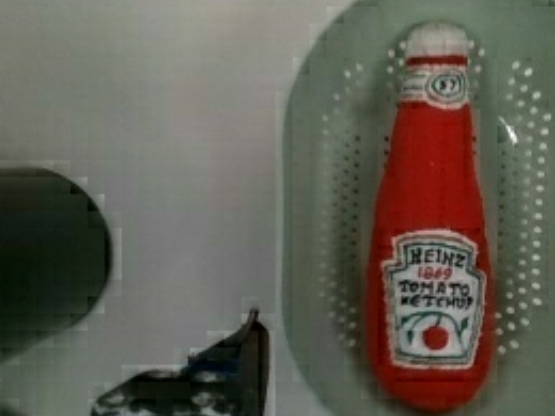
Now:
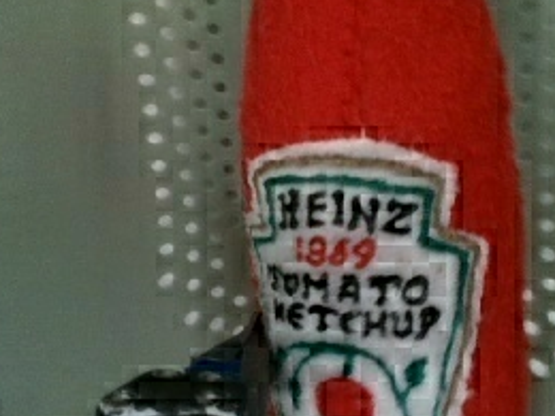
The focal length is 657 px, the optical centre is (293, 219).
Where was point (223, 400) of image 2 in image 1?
on the gripper
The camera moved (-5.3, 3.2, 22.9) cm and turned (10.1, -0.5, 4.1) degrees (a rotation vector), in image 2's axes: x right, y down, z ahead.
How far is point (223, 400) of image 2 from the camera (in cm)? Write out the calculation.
Same point in image 1: it moves with the camera, so can't triangulate
Depth by eye ≈ 11.3 cm
